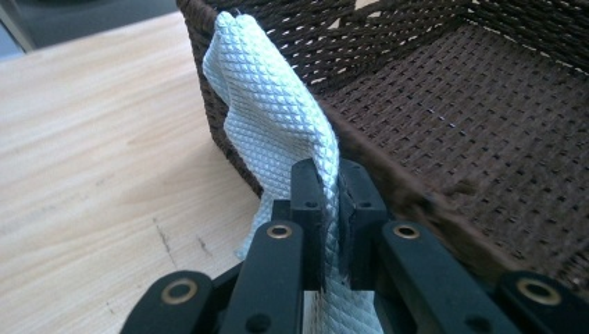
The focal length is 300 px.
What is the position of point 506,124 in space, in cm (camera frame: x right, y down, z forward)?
(19.7, -4.0, 27.9)

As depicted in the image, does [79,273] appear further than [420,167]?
No

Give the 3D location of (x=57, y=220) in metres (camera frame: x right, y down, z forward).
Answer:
(-0.169, 0.038, 0.212)

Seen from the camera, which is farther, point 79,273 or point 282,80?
point 79,273

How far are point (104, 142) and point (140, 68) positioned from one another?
102mm

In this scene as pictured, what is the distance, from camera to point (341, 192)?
0.09 metres

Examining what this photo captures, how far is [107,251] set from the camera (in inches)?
7.92

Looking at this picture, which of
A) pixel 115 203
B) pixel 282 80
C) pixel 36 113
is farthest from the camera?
pixel 36 113

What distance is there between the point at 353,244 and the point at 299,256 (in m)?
0.02

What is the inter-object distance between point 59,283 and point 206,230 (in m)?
0.09

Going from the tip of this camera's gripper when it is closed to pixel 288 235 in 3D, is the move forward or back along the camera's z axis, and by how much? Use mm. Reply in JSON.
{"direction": "back", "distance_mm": 43}

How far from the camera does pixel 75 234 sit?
0.21 meters

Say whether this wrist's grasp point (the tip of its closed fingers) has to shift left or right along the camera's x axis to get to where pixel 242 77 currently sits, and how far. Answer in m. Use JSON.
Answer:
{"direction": "left", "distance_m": 0.028}

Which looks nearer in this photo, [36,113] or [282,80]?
[282,80]

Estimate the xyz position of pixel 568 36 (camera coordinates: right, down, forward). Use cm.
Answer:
(29.6, -14.1, 32.5)

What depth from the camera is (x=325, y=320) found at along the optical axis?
0.291 ft

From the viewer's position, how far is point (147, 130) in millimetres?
267

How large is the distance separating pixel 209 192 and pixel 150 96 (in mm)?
129

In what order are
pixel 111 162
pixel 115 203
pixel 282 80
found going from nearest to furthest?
1. pixel 282 80
2. pixel 115 203
3. pixel 111 162

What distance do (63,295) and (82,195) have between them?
73mm

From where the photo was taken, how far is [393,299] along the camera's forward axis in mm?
71

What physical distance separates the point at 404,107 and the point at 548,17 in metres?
0.21

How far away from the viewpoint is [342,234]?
8.7cm

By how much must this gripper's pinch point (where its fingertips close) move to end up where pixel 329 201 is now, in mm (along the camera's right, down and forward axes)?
(1, 3, -20)

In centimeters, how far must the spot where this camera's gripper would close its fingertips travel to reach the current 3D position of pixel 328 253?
3.0

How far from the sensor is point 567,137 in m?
0.27

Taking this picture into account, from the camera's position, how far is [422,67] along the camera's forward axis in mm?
324
